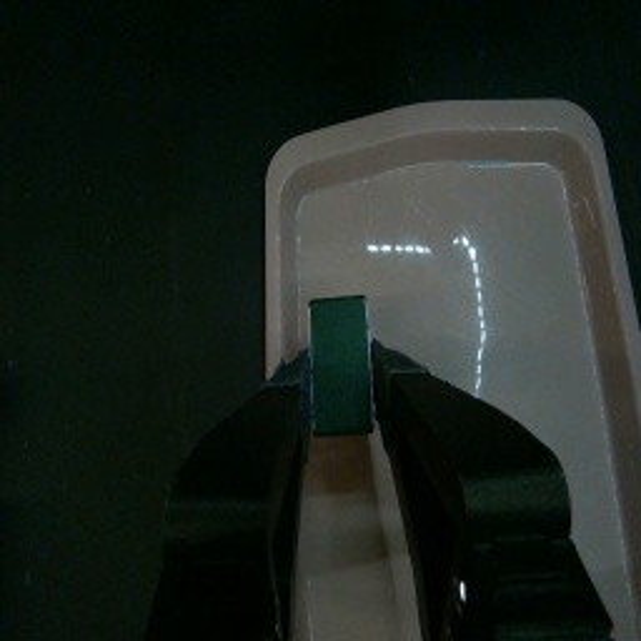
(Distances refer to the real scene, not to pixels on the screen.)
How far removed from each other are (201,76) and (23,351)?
13.7 centimetres

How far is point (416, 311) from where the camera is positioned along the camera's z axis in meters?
0.172

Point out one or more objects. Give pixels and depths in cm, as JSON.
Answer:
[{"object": "plate", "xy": [514, 301], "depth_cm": 16.8}]

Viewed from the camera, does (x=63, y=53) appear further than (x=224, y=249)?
Yes

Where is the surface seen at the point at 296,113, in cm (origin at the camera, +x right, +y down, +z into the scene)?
(-1.3, -7.8, 19.9)

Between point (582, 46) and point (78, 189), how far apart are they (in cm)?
25.9

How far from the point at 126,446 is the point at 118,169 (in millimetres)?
107

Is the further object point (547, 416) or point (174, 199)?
point (174, 199)

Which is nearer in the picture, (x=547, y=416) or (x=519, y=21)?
(x=547, y=416)

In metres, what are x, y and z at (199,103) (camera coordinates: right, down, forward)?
(-0.065, -0.085, 0.206)

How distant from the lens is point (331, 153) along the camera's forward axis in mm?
184

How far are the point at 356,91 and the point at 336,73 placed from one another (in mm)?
13

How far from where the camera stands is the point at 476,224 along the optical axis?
17.7 cm

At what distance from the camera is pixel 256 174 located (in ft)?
0.638

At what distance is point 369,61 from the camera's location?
7.89 inches

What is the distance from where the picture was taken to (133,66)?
21.6 centimetres

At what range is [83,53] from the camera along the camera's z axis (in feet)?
0.726

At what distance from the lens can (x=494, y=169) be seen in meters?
0.180
